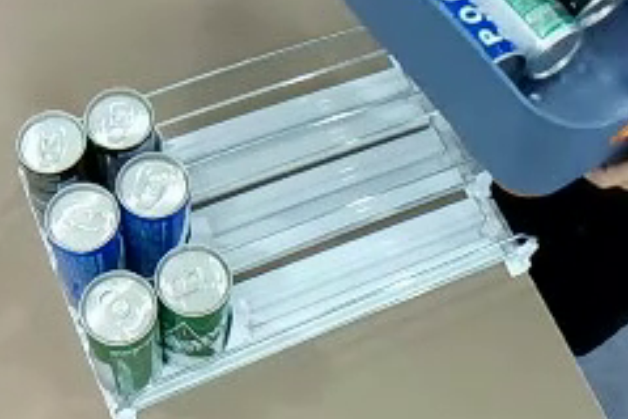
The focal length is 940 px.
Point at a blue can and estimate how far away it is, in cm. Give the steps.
Pixel: (155, 195)
Endpoints: (125, 219), (190, 209)
Apparent span = sqrt((190 - 125)^2 + (219 - 209)^2) = 66 px
Physical span: about 4.5 cm
Depth = focal length * physical span / apparent span = 940 * 4.5 / 66 = 64.1 cm
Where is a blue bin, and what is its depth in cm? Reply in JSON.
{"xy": [540, 137], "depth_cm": 55.8}
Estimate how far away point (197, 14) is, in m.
0.861
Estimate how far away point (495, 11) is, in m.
0.594
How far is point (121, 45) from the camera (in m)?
0.832
